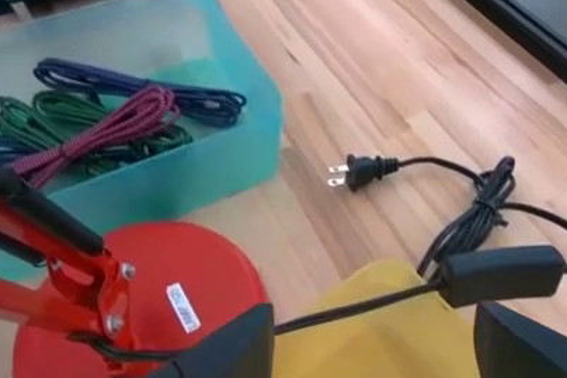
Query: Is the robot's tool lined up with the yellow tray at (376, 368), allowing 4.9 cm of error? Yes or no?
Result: no
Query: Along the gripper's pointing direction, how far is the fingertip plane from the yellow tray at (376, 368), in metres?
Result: About 0.130 m, forward only.
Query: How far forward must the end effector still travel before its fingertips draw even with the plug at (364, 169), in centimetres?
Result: Roughly 23.2 cm.
